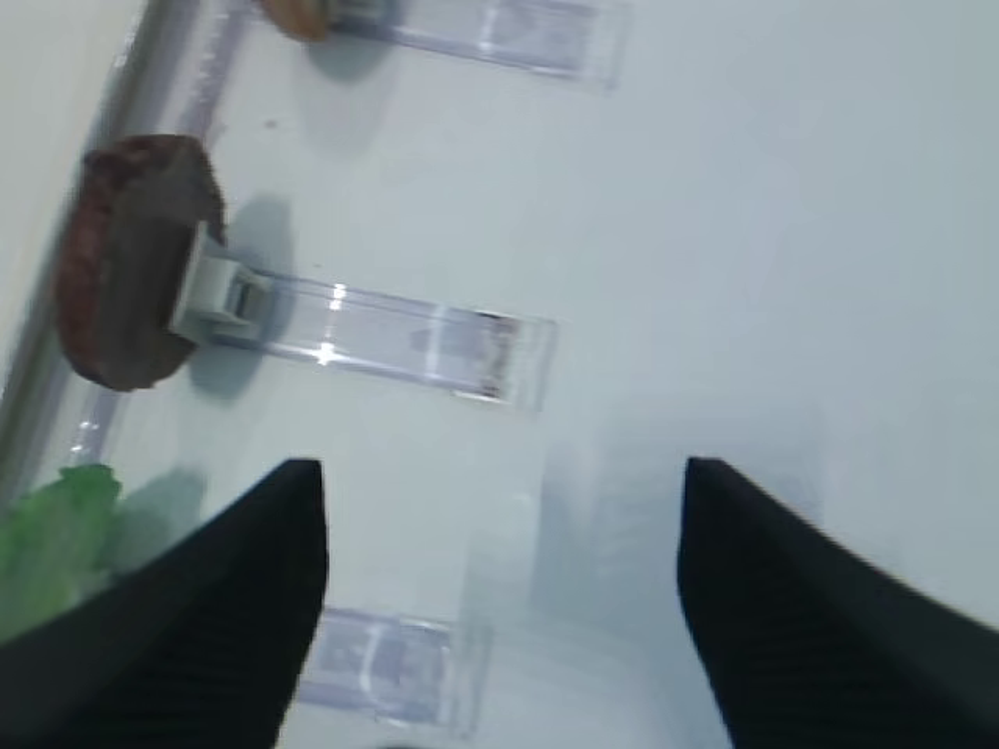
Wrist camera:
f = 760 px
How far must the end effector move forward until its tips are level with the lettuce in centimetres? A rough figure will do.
10cm
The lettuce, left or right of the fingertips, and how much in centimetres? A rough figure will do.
left by 14cm
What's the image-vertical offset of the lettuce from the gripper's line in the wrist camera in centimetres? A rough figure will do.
down by 7cm
